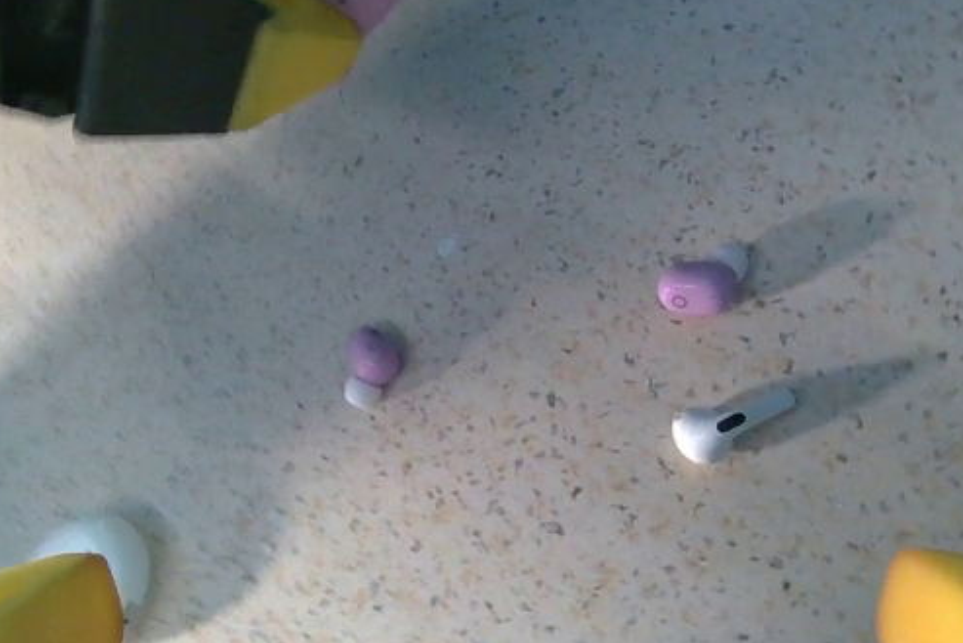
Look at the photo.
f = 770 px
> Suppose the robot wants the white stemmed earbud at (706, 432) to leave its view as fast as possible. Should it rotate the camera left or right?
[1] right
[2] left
[2] left
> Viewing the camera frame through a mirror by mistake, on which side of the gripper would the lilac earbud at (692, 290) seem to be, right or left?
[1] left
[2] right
[1] left
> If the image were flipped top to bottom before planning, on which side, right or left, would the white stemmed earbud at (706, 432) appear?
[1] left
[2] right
[2] right
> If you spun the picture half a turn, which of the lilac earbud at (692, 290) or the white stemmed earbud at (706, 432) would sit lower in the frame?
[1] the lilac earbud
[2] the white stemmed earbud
[1] the lilac earbud
